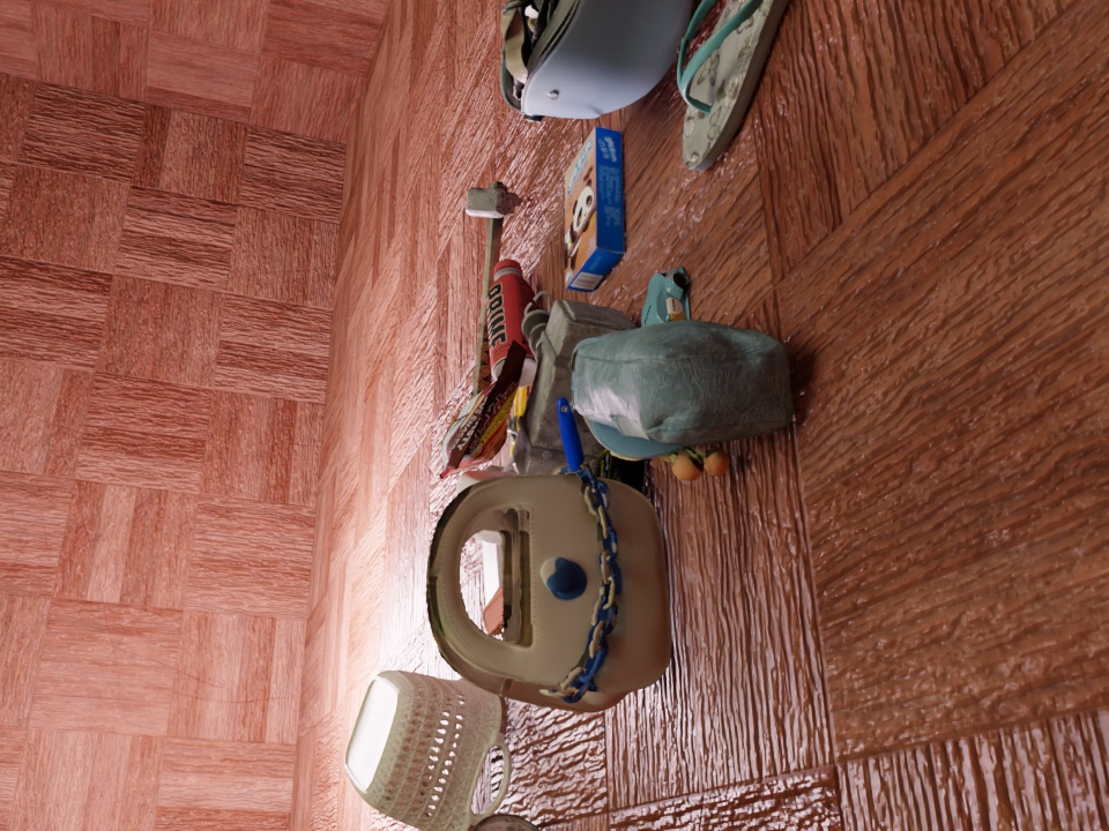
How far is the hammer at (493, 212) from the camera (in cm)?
141.1
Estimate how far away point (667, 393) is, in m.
0.722
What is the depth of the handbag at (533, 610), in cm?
85.9
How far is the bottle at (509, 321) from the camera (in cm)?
130.0
